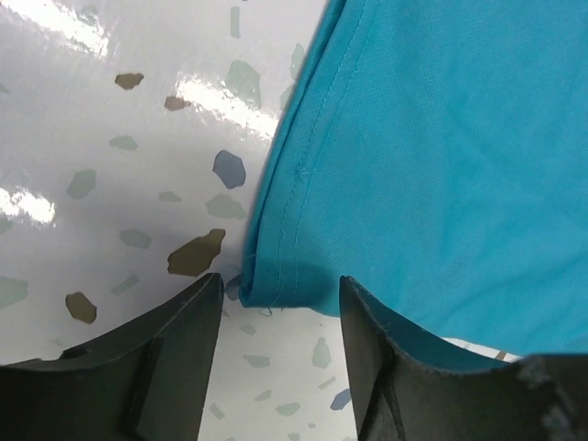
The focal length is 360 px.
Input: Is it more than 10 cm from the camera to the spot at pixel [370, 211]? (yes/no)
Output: yes
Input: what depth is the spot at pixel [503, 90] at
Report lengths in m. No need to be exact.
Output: 0.20
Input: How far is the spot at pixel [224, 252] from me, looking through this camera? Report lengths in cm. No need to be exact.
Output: 15
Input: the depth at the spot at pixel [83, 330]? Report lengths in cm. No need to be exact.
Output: 13
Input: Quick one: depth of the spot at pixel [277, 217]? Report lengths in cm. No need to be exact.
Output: 15
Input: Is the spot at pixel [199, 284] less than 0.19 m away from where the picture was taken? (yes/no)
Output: yes
